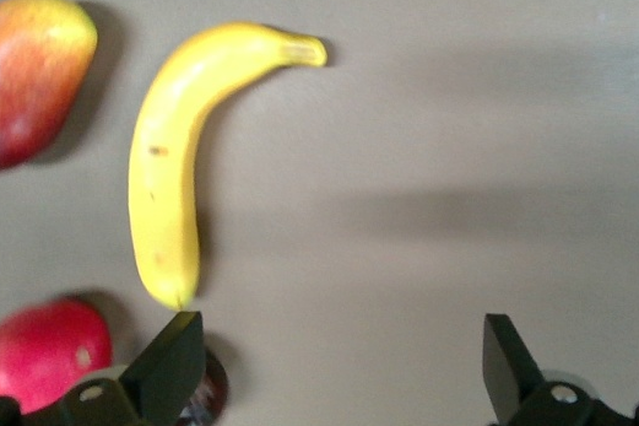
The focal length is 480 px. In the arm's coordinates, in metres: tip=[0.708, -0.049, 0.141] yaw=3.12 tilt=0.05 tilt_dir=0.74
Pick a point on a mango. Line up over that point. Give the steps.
Mango: pixel (26, 75)
Going straight down, the gripper lands at: (366, 226)
Error right in the picture ≈ -0.179 m
Error up in the picture ≈ 0.098 m
Picture right, in the arm's axes = (cos(yaw), sin(yaw)) = (cos(3.12), sin(3.12)) = (-1.000, 0.022)
Picture up, in the arm's axes = (-sin(yaw), cos(yaw)) = (-0.022, -1.000)
Move = error right × picture right + error up × picture up = -0.179 × (-1.000, 0.022) + 0.098 × (-0.022, -1.000) = (0.177, -0.102) m
Goal = tip + move = (0.708, -0.049) + (0.177, -0.102) = (0.885, -0.151) m
Distance to move = √(0.177² + (-0.102)²) = 0.204 m
Lined up before the move (within 0.02 m)? 0.204 ≥ 0.02, so no
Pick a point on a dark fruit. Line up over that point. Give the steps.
Dark fruit: pixel (205, 398)
Going straight down, the gripper lands at: (366, 226)
Error right in the picture ≈ -0.099 m
Error up in the picture ≈ -0.097 m
Picture right, in the arm's axes = (cos(yaw), sin(yaw)) = (cos(3.12), sin(3.12)) = (-1.000, 0.022)
Picture up, in the arm's axes = (-sin(yaw), cos(yaw)) = (-0.022, -1.000)
Move = error right × picture right + error up × picture up = -0.099 × (-1.000, 0.022) + (-0.097) × (-0.022, -1.000) = (0.101, 0.095) m
Goal = tip + move = (0.708, -0.049) + (0.101, 0.095) = (0.809, 0.046) m
Distance to move = √(0.101² + 0.095²) = 0.139 m
Lined up before the move (within 0.02 m)? 0.139 ≥ 0.02, so no
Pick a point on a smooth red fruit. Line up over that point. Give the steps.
Smooth red fruit: pixel (33, 350)
Going straight down, the gripper lands at: (366, 226)
Error right in the picture ≈ -0.190 m
Error up in the picture ≈ -0.057 m
Picture right, in the arm's axes = (cos(yaw), sin(yaw)) = (cos(3.12), sin(3.12)) = (-1.000, 0.022)
Picture up, in the arm's axes = (-sin(yaw), cos(yaw)) = (-0.022, -1.000)
Move = error right × picture right + error up × picture up = -0.190 × (-1.000, 0.022) + (-0.057) × (-0.022, -1.000) = (0.191, 0.053) m
Goal = tip + move = (0.708, -0.049) + (0.191, 0.053) = (0.899, 0.004) m
Distance to move = √(0.191² + 0.053²) = 0.198 m
Lined up before the move (within 0.02 m)? 0.198 ≥ 0.02, so no
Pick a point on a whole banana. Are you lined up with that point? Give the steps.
Whole banana: pixel (172, 166)
Going straight down, the gripper lands at: (366, 226)
Error right in the picture ≈ -0.109 m
Error up in the picture ≈ 0.046 m
Picture right, in the arm's axes = (cos(yaw), sin(yaw)) = (cos(3.12), sin(3.12)) = (-1.000, 0.022)
Picture up, in the arm's axes = (-sin(yaw), cos(yaw)) = (-0.022, -1.000)
Move = error right × picture right + error up × picture up = -0.109 × (-1.000, 0.022) + 0.046 × (-0.022, -1.000) = (0.108, -0.048) m
Goal = tip + move = (0.708, -0.049) + (0.108, -0.048) = (0.816, -0.097) m
Distance to move = √(0.108² + (-0.048)²) = 0.118 m
Lined up (within 0.02 m)? 0.118 ≥ 0.02, so no
